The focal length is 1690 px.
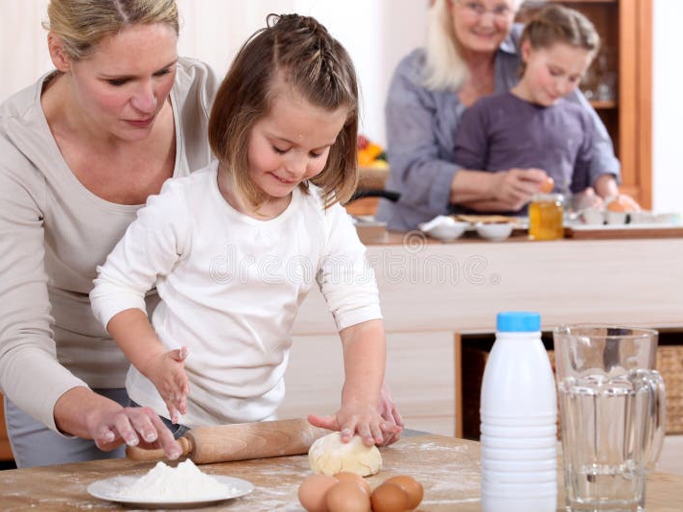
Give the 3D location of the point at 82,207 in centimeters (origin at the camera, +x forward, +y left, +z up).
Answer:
(253, 39, 7)

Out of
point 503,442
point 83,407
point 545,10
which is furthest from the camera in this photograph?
point 545,10

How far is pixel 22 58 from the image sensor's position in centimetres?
485

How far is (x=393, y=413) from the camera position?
2.28 metres

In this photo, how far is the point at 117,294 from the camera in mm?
2159

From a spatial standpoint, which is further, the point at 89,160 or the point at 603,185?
the point at 603,185

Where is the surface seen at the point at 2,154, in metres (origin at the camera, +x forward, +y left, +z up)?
(2.45, 0.49, 0.15)

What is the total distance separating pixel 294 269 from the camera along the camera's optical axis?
2.32 m

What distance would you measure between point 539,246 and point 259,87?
2196 millimetres

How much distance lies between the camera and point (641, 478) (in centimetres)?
154

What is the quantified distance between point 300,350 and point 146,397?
1892mm

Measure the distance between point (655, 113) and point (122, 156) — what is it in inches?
234

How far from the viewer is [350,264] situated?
7.86ft

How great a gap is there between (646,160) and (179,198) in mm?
5715

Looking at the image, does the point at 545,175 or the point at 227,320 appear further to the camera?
the point at 545,175

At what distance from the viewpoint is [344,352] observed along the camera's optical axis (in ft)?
7.55

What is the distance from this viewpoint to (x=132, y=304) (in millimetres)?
2155

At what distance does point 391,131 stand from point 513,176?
804 mm

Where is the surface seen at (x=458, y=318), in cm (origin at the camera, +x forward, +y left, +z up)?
(431, -30, -16)

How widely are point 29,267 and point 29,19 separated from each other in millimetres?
2601

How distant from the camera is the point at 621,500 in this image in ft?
5.05

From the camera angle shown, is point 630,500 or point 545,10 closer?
point 630,500

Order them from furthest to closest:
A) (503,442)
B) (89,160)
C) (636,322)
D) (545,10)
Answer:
(545,10), (636,322), (89,160), (503,442)
